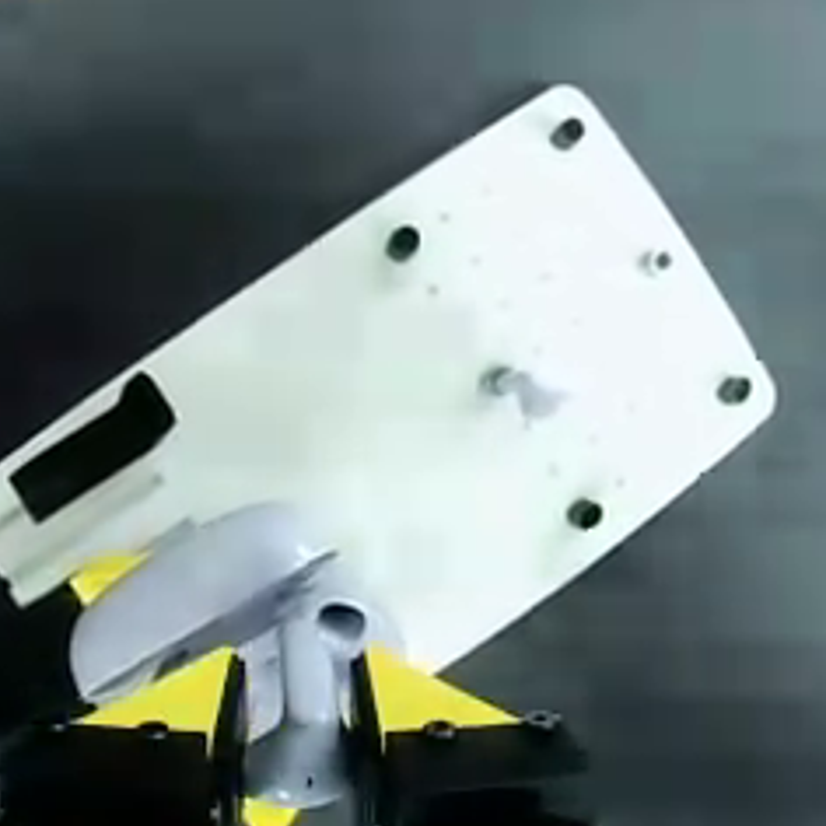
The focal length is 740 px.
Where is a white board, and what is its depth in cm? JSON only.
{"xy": [330, 397], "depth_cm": 26.7}
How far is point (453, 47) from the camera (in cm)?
27.7
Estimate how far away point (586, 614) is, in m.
0.271
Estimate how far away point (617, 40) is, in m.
0.276
